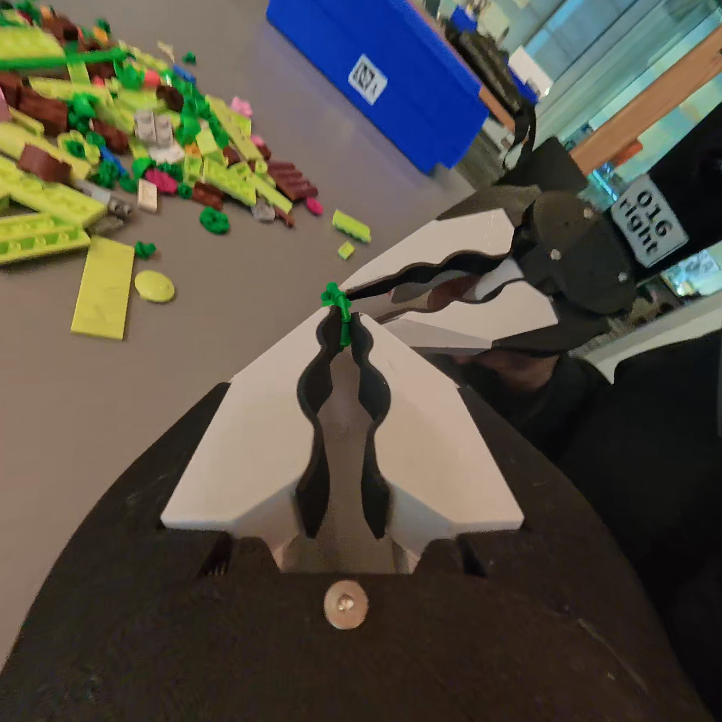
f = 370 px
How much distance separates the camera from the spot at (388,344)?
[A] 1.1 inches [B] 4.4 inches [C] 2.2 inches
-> B
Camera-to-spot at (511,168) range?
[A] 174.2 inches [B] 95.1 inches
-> B
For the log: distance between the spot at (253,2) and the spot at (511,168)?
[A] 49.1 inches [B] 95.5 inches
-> B
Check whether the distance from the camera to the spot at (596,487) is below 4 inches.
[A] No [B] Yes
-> A
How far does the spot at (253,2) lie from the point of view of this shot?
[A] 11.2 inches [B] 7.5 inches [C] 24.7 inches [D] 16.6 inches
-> D
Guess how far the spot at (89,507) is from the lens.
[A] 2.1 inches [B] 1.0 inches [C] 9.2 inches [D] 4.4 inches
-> D
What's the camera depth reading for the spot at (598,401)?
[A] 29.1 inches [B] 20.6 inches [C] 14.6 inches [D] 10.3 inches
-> D
